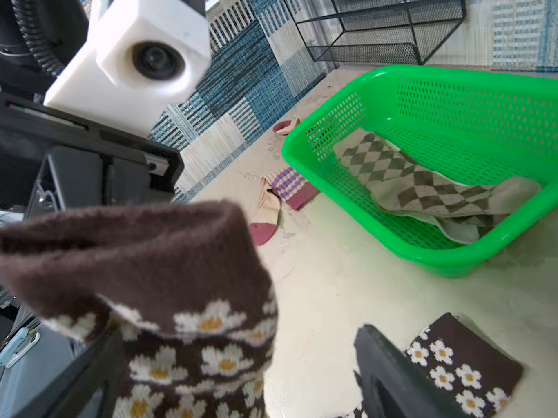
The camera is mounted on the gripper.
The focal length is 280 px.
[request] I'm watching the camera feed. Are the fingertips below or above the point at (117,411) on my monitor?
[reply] Above
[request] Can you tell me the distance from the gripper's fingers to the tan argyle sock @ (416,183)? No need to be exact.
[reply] 402 mm
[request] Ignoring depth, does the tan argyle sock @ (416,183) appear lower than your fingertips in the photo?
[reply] No
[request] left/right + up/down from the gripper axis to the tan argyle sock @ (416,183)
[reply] Right 254 mm, down 84 mm
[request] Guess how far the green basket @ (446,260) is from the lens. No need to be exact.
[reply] 267 mm
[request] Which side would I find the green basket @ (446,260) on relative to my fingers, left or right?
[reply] Right
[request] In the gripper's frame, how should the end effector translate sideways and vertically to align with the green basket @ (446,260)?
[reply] Right 199 mm, down 89 mm
